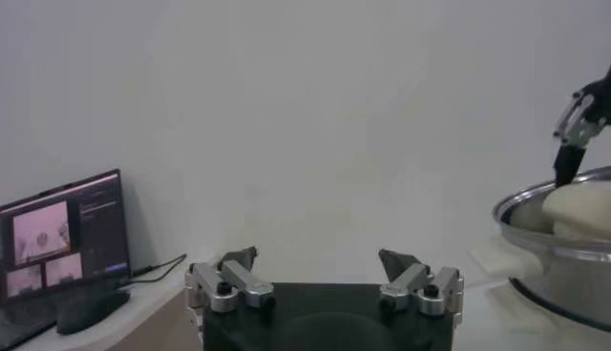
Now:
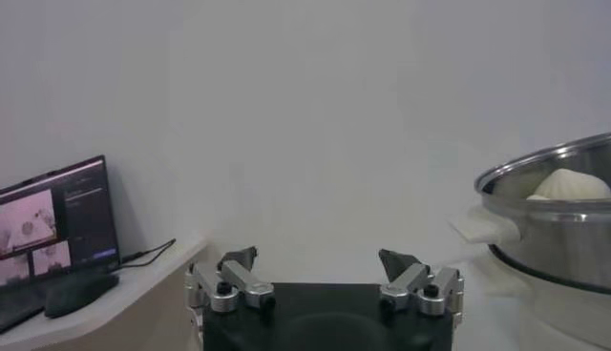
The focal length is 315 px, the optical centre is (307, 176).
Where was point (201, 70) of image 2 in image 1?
[218, 87]
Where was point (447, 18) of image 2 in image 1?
[462, 42]
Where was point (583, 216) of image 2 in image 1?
[609, 256]
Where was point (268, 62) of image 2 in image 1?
[284, 81]
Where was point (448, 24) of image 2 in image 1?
[463, 47]
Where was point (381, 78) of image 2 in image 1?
[395, 99]
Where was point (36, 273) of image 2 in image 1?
[48, 284]
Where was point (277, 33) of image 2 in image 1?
[293, 54]
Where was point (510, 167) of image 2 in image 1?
[528, 194]
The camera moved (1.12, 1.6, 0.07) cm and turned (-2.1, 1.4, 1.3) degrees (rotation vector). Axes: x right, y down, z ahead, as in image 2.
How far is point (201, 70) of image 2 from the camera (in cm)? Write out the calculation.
In image 1: (218, 87)
Lens distortion: small
Corrected for the turn = (218, 87) rotated by (2.1, -1.4, -1.3) degrees = (206, 76)
Disparity in y = 76 - 70 = 6 px, too small to triangulate
Depth ≈ 69.9 cm
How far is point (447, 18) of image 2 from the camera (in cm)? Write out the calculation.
In image 1: (462, 42)
Lens distortion: small
Corrected for the turn = (462, 42) rotated by (2.1, -1.4, -1.3) degrees = (452, 26)
Disparity in y = 26 - 18 = 8 px, too small to triangulate
Depth ≈ 61.8 cm
